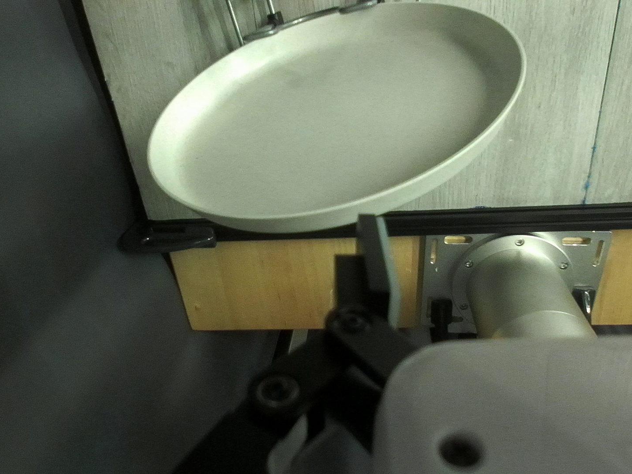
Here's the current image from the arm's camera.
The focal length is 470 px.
[request] Between the point at (189, 394) and the point at (629, 128), what's closest to the camera?
[reply] The point at (629, 128)
[request] Does the point at (59, 300) fall at a range of less than 40 inches from the camera?
[reply] Yes
[request] What margin of depth does the point at (504, 36) have over the point at (618, 395) in inches?
[reply] 9.4 inches
[request] Tell me the distance from the camera to the point at (460, 348). (Unit: inches)
[reply] 3.1 inches
[request] From the point at (189, 394), how far is the point at (504, 36) in inches?
[reply] 20.7 inches
